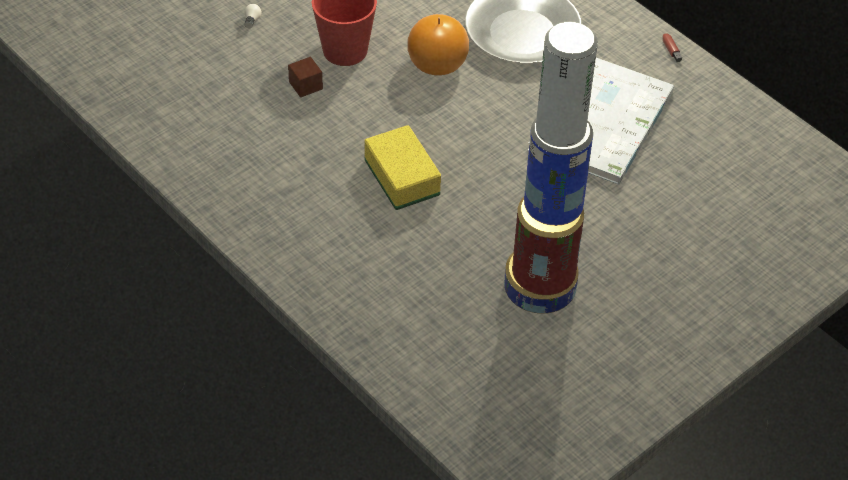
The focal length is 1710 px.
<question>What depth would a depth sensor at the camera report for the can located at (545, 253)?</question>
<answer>189 cm</answer>
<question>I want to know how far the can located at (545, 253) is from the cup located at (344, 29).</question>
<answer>46 cm</answer>
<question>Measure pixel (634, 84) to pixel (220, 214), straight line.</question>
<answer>56 cm</answer>
